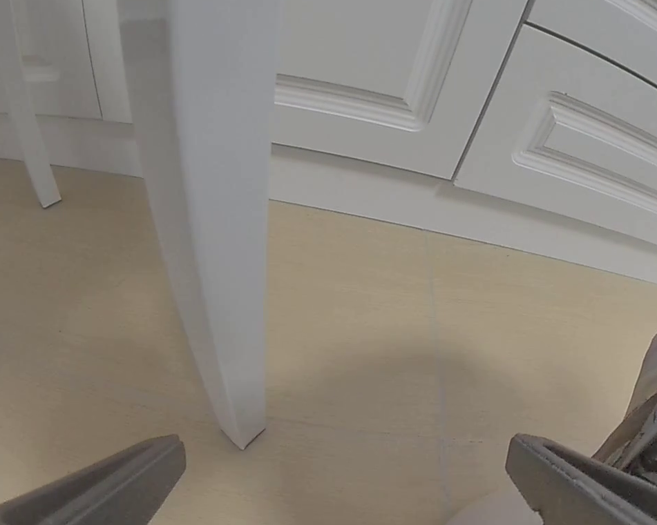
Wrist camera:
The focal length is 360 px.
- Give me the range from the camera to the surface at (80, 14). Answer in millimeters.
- 269 millimeters.
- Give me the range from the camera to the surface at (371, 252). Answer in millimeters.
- 410 millimeters.
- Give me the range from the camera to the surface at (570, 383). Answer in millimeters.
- 326 millimeters.
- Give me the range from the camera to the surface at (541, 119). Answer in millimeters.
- 307 millimeters.
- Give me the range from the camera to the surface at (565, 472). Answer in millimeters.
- 61 millimeters.
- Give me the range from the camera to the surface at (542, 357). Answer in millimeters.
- 346 millimeters.
